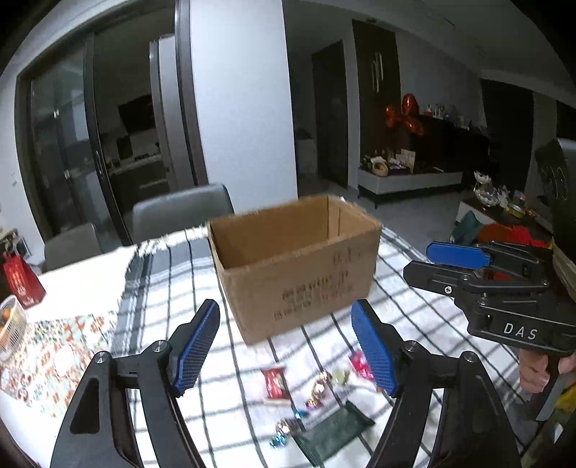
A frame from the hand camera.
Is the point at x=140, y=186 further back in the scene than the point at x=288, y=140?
yes
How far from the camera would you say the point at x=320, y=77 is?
258 cm
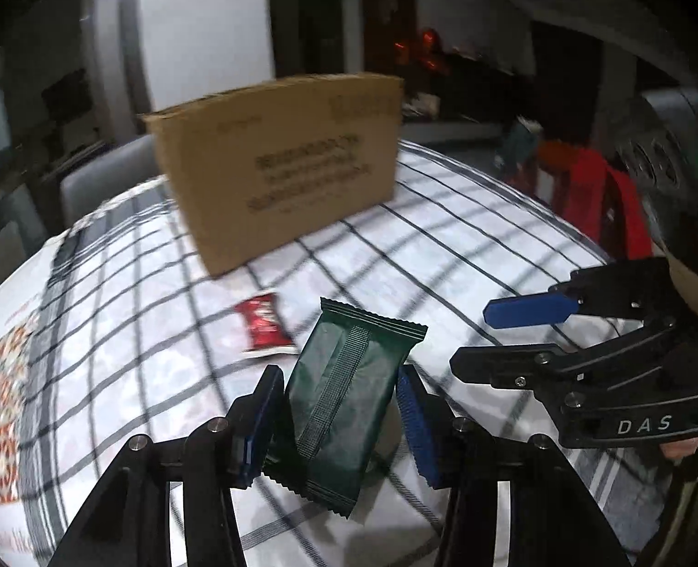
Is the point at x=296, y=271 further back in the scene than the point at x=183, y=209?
yes
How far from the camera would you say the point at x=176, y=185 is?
17 cm
